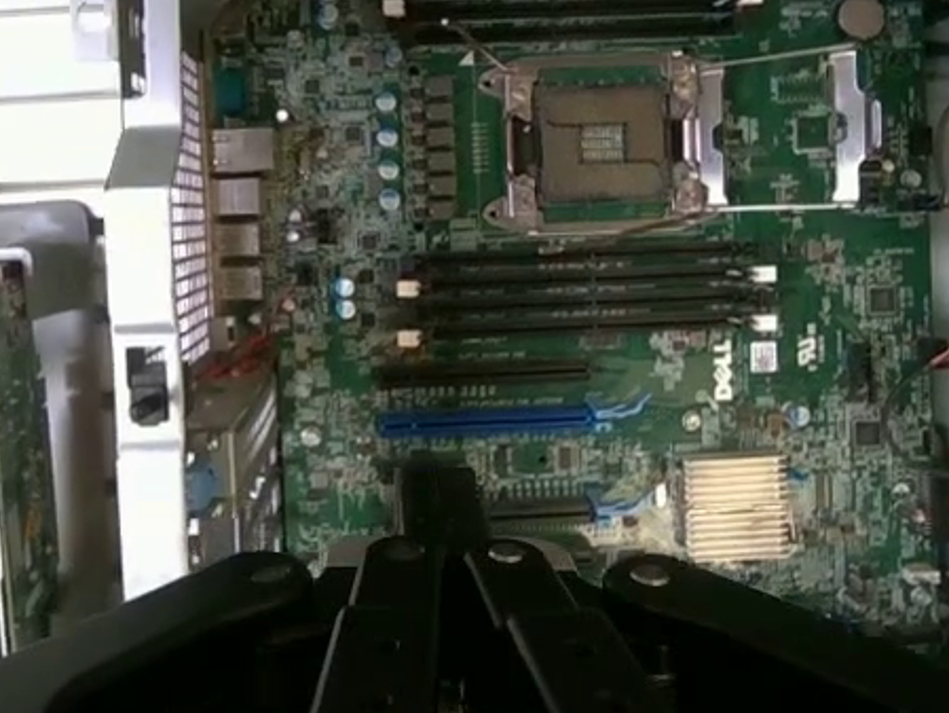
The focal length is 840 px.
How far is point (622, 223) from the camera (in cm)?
35.5
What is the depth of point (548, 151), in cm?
35.4
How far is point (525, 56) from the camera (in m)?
0.354
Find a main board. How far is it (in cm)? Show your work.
Location: (592, 214)
Endpoints: (227, 294), (928, 273)
Size in the image = sqrt((928 - 227)^2 + (294 - 273)^2) = 701 px
True size ≈ 30.0 cm
Distance = focal length * true size / size in the image = 840 * 30.0 / 701 = 35.9 cm
